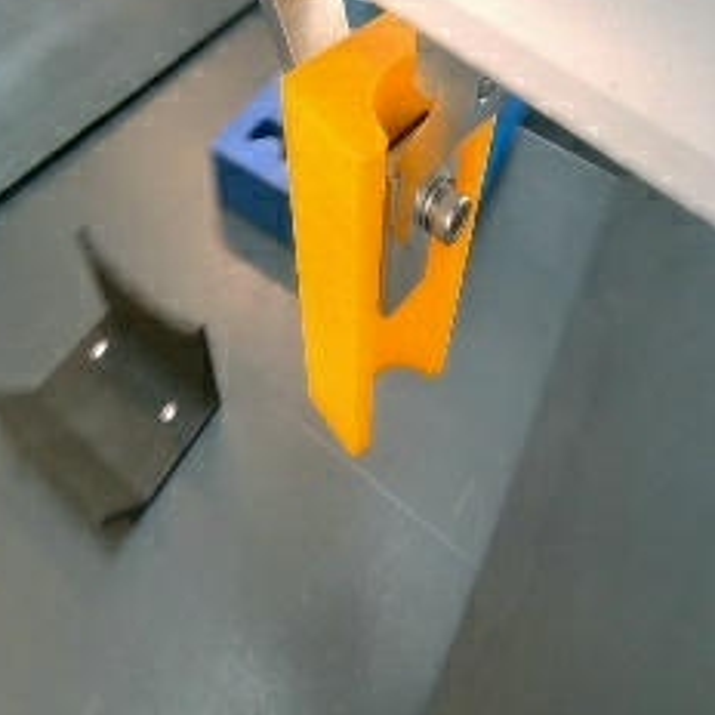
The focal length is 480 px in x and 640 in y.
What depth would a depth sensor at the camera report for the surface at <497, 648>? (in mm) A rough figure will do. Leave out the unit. 279
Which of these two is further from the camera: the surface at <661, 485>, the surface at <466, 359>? surface at <466, 359>
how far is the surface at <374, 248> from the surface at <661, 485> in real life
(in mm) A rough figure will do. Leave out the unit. 239
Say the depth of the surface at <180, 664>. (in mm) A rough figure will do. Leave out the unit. 290
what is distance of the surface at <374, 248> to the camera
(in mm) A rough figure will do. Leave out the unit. 126
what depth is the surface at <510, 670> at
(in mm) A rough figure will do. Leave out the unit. 266
